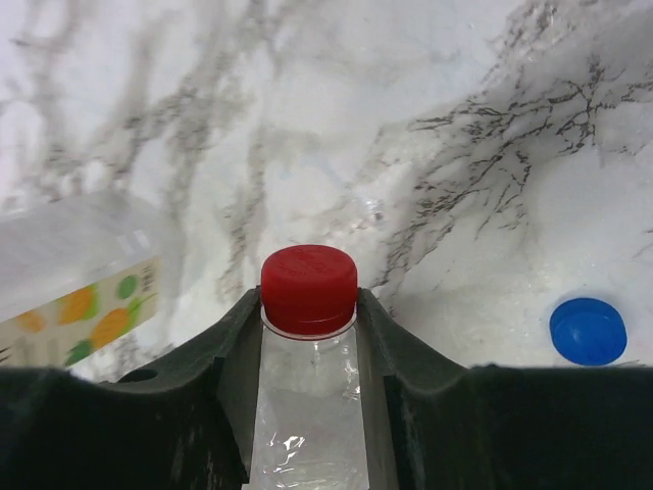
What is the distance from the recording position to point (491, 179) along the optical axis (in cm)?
18.6

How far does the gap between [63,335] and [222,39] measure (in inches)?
7.37

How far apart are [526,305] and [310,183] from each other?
0.131 meters

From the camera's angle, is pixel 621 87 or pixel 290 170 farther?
pixel 290 170

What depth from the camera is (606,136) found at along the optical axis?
16.2cm

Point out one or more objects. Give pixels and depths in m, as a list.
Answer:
- loose blue cap [589,331]: 0.180 m

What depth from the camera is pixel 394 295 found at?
228 millimetres

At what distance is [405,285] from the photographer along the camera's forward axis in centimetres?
22.4

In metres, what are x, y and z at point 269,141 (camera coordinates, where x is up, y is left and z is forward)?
(0.061, 0.034, 0.230)

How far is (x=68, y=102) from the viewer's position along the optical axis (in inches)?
11.53

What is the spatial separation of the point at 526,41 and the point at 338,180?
10.7 cm

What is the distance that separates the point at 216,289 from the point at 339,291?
0.601 feet

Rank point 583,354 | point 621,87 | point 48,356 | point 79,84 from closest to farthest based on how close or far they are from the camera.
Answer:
1. point 621,87
2. point 583,354
3. point 48,356
4. point 79,84

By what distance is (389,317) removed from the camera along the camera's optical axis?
0.112m

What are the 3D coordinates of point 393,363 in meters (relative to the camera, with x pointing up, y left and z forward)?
(-0.023, -0.013, 0.080)

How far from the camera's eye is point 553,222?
0.594 feet

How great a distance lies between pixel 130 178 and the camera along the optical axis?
291 mm

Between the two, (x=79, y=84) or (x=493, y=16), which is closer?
(x=493, y=16)
